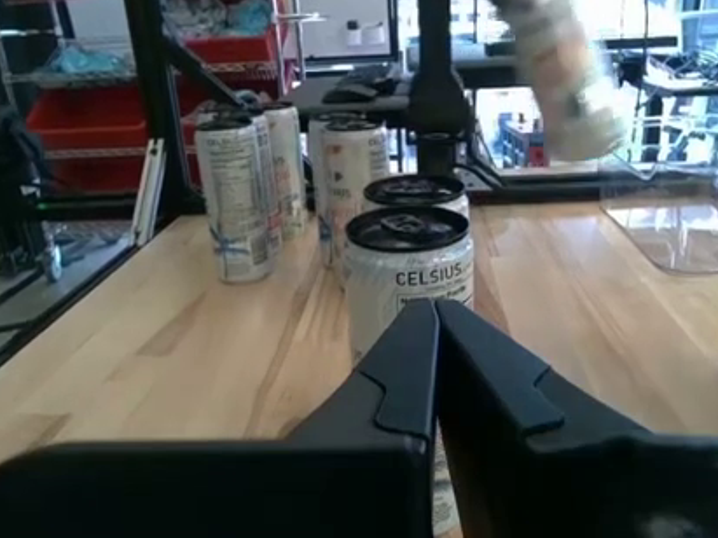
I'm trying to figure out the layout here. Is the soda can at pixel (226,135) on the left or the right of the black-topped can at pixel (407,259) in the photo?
left
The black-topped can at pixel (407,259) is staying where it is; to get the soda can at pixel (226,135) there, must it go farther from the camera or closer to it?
closer
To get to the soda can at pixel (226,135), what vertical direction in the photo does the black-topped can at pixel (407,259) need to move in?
up
